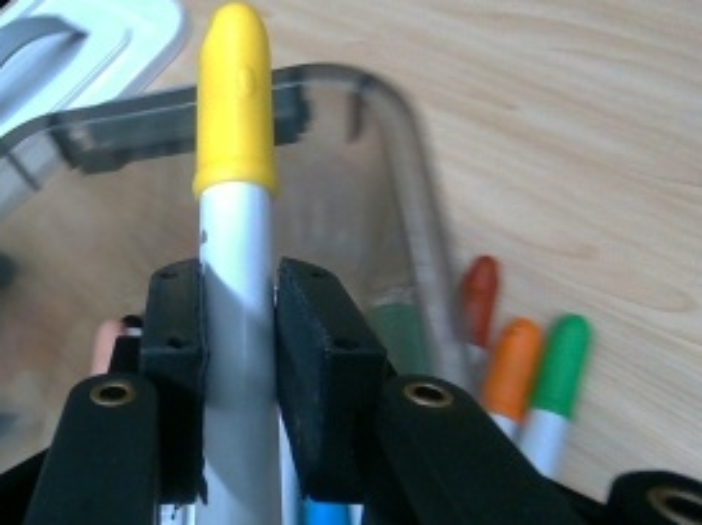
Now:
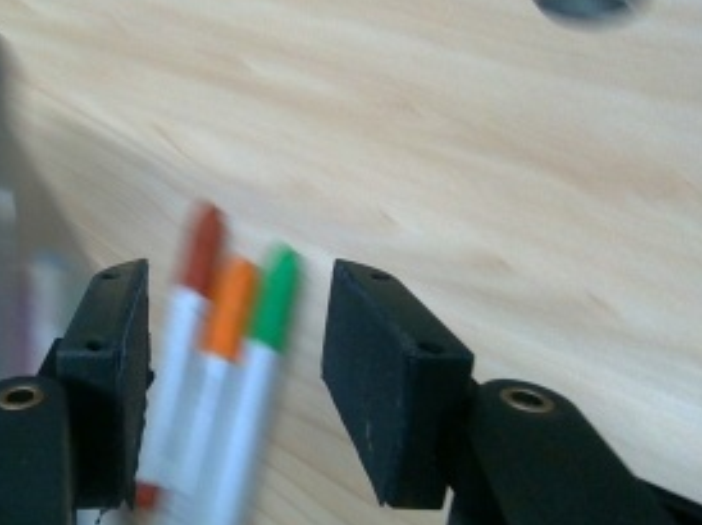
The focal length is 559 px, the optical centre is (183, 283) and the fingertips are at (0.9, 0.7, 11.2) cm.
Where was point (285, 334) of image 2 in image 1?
[572, 405]
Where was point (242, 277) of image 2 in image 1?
[529, 340]
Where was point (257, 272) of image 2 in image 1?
[543, 338]
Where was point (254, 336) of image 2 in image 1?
[543, 406]
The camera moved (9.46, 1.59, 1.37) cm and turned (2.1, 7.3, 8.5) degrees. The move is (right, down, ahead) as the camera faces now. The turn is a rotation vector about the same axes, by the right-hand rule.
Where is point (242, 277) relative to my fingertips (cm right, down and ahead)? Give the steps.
Same point in image 1: (529, 340)
Lens distortion: small
With the camera's turn undone = (529, 340) rotated by (-2.1, -7.3, -8.5) degrees = (444, 313)
Shift in x = 444 - 242 = 202 px
Pixels from centre = 444 - 183 = 261 px
Depth = (focal length · move right - pixels from centre · move ahead) / shift = (559 · 9.46 - 261 · 1.37) / 202 = (5288.14 - 357.57) / 202 = 4930.57 / 202 = 24.4 cm
Right of the camera = (x - centre x) · depth / focal length = (242 - 183) · 24.4 / 559 = 2.6 cm
Down from the camera = (y - centre y) · depth / focal length = (277 - 283) · 24.4 / 559 = -0.3 cm
From the fingertips = (right, down, depth) - fingertips = (2.6, -0.3, 24.4) - (0.9, 0.7, 11.2) = (1.7, -1.0, 13.2) cm
If I closed now, would that point be between the fingertips? no
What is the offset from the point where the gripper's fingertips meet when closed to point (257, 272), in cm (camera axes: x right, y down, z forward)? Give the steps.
Same point in image 1: (543, 338)
Lens distortion: small
With the camera's turn undone = (543, 338) rotated by (-2.1, -7.3, -8.5) degrees = (456, 309)
Shift in x = 456 - 257 = 199 px
Pixels from centre = 456 - 183 = 273 px
Depth = (focal length · move right - pixels from centre · move ahead) / shift = (559 · 9.46 - 273 · 1.37) / 199 = (5288.14 - 374.01) / 199 = 4914.13 / 199 = 24.7 cm
Right of the camera = (x - centre x) · depth / focal length = (257 - 183) · 24.7 / 559 = 3.3 cm
Down from the camera = (y - centre y) · depth / focal length = (272 - 283) · 24.7 / 559 = -0.5 cm
From the fingertips = (right, down, depth) - fingertips = (3.3, -0.5, 24.7) - (0.9, 0.7, 11.2) = (2.4, -1.2, 13.5) cm
If I closed now, would that point be between the fingertips? no
